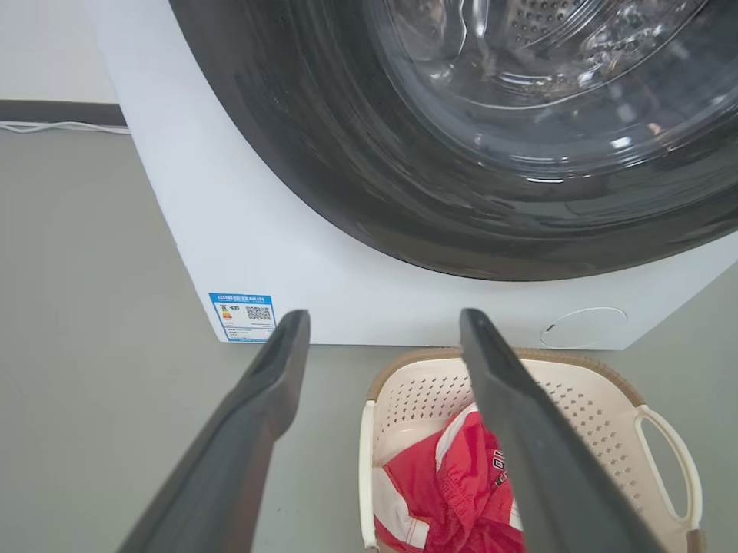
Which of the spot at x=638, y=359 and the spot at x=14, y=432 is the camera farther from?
spot at x=638, y=359
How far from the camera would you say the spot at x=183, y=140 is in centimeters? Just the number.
30.0
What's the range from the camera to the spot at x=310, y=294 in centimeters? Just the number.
44.9
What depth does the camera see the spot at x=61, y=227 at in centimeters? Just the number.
66.9
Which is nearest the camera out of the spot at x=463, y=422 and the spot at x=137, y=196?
spot at x=463, y=422
